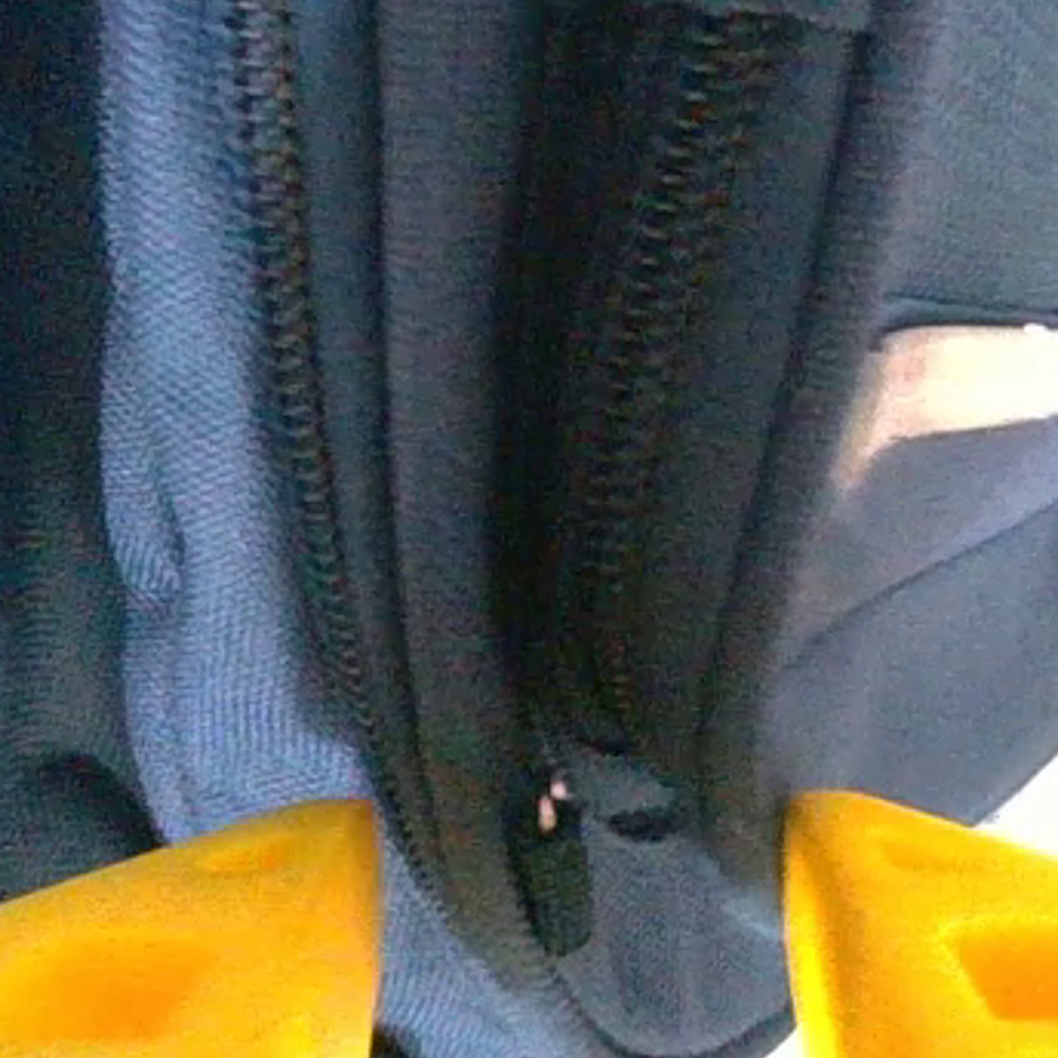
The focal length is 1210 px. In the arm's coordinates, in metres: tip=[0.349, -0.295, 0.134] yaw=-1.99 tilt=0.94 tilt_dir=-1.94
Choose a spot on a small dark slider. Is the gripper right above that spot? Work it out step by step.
Small dark slider: at (552, 853)
Where the gripper would land: (576, 861)
Gap right in the image ~ -0.002 m
Gap up in the image ~ 0.001 m
Image right, in the arm's axes = (cos(yaw), sin(yaw)) = (cos(-1.99), sin(-1.99)) = (-0.407, -0.913)
Image up, in the arm's axes = (-sin(yaw), cos(yaw)) = (0.913, -0.407)
Move = gap right * image right + gap up * image up = -0.002 * (-0.407, -0.913) + 0.001 * (0.913, -0.407) = (0.002, 0.001) m
Goal = tip + move = (0.349, -0.295) + (0.002, 0.001) = (0.351, -0.294) m
Distance to move = sqrt(0.002**2 + 0.001**2) = 0.002 m
Lined up (within 0.02 m)? 0.002 < 0.02, so yes
